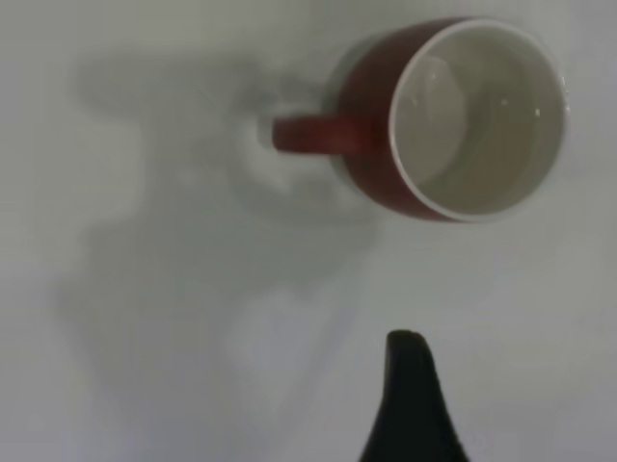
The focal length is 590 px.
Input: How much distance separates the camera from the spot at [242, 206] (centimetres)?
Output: 32.9 centimetres.
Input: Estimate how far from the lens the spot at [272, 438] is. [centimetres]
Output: 35.8 centimetres.
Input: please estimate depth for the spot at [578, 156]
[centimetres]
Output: 36.0 centimetres.
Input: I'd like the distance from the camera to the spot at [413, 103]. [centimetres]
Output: 32.8 centimetres.
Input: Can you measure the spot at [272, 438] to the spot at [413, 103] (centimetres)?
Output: 21.4 centimetres.
